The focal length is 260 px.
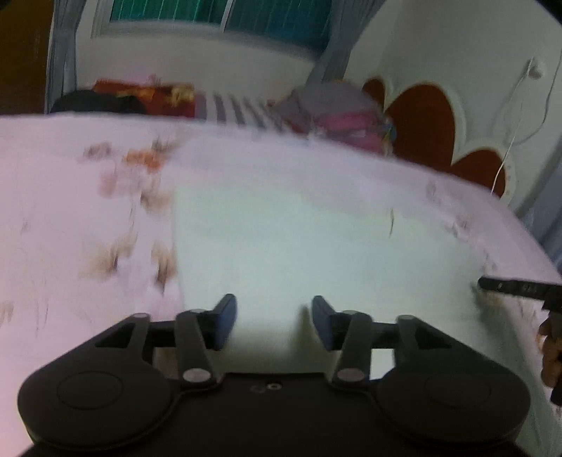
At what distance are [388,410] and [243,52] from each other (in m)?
1.88

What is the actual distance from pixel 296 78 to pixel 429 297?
72.33 inches

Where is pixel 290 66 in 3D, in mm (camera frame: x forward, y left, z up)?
(1552, -99, 1205)

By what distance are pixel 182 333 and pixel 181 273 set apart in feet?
0.34

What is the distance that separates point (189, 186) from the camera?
0.829 ft

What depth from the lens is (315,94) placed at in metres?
1.42

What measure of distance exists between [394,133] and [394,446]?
163.9 cm

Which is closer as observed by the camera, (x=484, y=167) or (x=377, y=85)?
(x=484, y=167)

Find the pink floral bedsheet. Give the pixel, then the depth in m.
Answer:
[77,217], 0.177 m

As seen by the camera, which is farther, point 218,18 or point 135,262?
point 218,18

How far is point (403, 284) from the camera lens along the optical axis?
0.24 m

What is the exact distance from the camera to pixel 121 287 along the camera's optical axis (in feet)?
0.50

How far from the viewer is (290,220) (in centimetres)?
26.2

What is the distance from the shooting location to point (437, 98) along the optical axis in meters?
1.12

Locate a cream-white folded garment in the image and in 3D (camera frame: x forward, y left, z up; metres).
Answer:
(299, 242), at (0.241, -0.021, -0.005)

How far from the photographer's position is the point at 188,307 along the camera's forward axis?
161 millimetres

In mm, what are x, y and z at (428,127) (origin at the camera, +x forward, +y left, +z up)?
(1218, -877, 634)

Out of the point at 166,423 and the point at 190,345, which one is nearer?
the point at 166,423

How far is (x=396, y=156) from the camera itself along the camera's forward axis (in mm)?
1422
